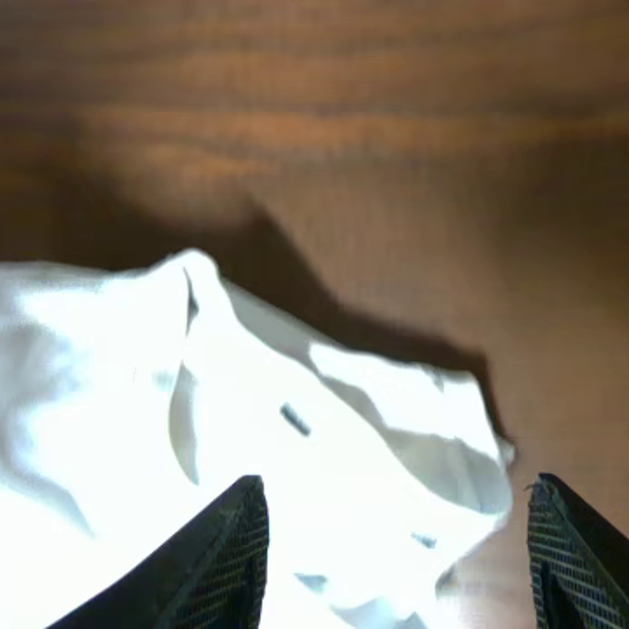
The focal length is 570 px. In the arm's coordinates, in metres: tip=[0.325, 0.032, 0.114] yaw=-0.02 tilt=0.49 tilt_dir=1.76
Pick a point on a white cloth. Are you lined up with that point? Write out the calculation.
White cloth: at (369, 481)
Going straight down, the gripper lands at: (432, 423)
Gap right in the picture ≈ -0.021 m
Gap up in the picture ≈ -0.017 m
Picture right, in the arm's axes = (cos(yaw), sin(yaw)) = (cos(-0.02), sin(-0.02)) = (1.000, -0.020)
Picture up, in the arm's axes = (-sin(yaw), cos(yaw)) = (0.020, 1.000)
Move = gap right × picture right + gap up × picture up = -0.021 × (1.000, -0.020) + (-0.017) × (0.020, 1.000) = (-0.021, -0.017) m
Target = tip + move = (0.325, 0.032) + (-0.021, -0.017) = (0.304, 0.015) m
Length of the move = √((-0.021)² + (-0.017)²) = 0.027 m
Lined up (within 0.02 m)? 0.027 ≥ 0.02, so no
